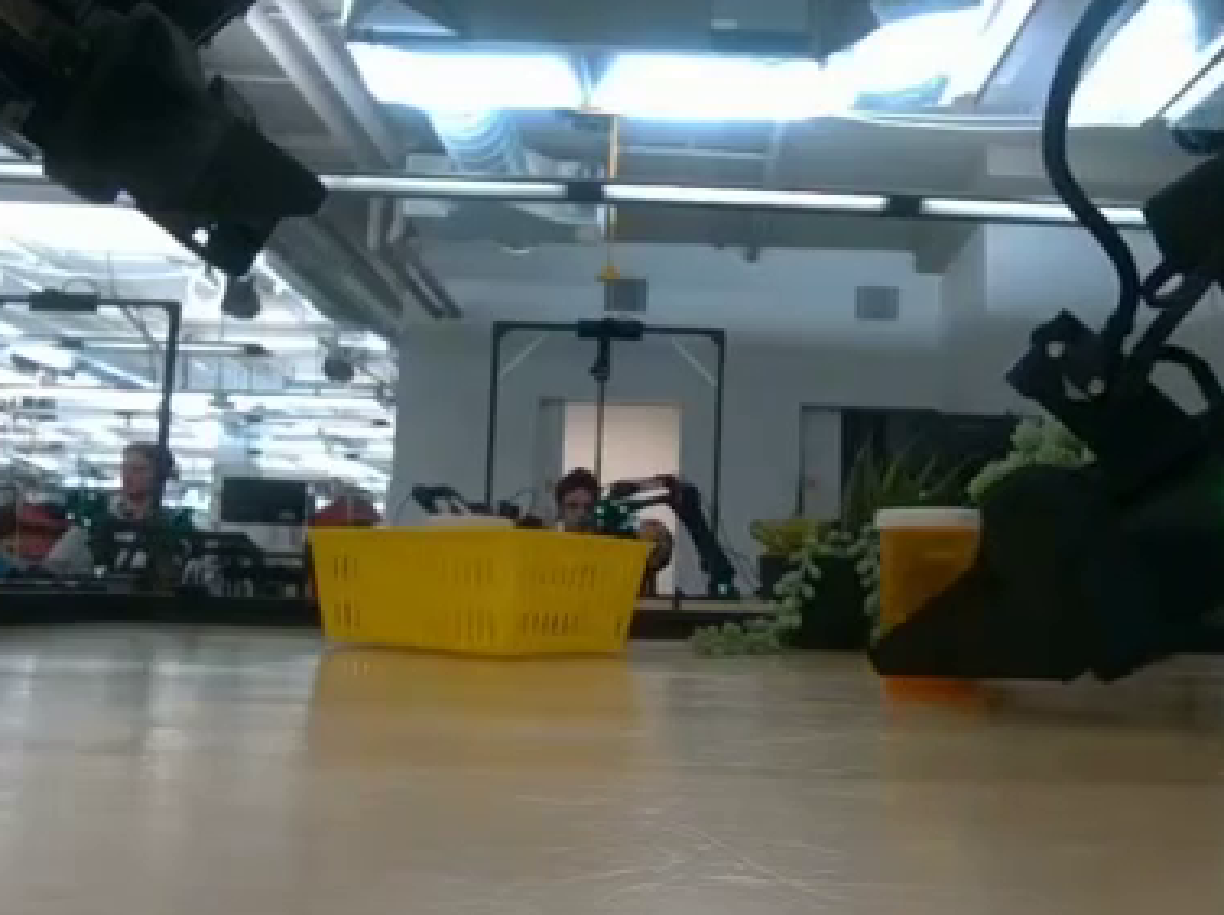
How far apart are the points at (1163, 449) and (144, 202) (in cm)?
36.6
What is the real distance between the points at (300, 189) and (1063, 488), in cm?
26.9
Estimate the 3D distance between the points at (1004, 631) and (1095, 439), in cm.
7.1
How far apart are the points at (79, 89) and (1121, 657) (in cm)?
36.8
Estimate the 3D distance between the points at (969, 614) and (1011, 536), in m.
0.064
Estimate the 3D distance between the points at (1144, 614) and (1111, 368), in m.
0.088
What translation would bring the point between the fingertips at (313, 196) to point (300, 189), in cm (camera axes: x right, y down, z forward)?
-0.3, -0.1, -0.4
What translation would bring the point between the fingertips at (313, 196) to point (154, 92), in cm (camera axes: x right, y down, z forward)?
-5.4, -3.5, -0.3
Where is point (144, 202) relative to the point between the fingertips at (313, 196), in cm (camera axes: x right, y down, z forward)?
-6.8, -0.2, 1.7
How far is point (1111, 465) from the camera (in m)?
0.347
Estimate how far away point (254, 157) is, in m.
0.363
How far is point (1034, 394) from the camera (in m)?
0.365
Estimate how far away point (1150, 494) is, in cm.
34.5
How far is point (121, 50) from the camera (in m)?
0.348
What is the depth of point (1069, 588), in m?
0.290
